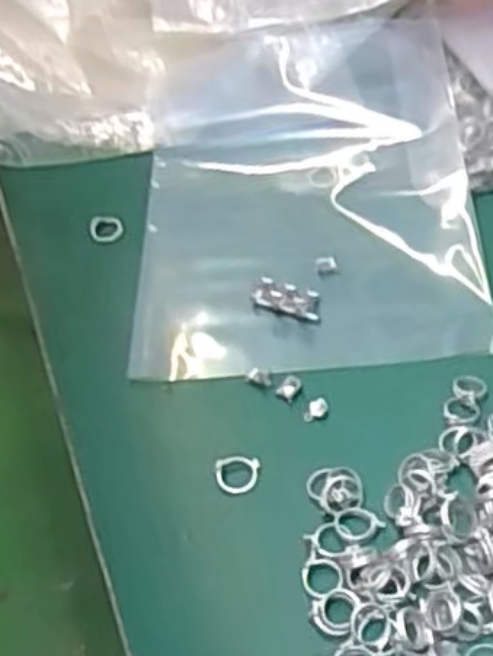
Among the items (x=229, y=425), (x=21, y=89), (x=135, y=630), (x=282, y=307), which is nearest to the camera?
(x=135, y=630)

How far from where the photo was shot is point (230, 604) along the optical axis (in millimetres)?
467

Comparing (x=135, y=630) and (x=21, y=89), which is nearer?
(x=135, y=630)

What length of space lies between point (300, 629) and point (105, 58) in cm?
50.4

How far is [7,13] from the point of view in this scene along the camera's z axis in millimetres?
841

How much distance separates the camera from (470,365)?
0.553 metres

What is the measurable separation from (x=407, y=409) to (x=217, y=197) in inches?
9.41

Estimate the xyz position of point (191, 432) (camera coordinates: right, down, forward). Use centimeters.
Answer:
(-3.1, 6.0, 54.6)

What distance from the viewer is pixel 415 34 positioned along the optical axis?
74.1 centimetres

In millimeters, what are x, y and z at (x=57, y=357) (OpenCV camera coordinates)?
(-117, 19, 613)

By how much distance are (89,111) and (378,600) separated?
18.38 inches

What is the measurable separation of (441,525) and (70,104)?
0.453 metres

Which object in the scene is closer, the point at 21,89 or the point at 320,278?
the point at 320,278

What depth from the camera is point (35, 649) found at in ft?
4.255

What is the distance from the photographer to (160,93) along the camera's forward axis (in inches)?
30.06

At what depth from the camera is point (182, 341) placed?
600 mm

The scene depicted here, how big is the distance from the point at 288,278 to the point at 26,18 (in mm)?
372

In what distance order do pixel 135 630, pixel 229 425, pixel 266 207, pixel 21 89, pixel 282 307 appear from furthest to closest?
pixel 21 89, pixel 266 207, pixel 282 307, pixel 229 425, pixel 135 630

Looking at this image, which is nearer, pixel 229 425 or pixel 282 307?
pixel 229 425

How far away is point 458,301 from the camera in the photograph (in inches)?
22.90

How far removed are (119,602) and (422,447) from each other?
17.9 cm

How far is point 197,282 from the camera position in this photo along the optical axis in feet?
2.085

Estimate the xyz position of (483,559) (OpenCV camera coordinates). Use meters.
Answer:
(0.117, 0.114, 0.455)
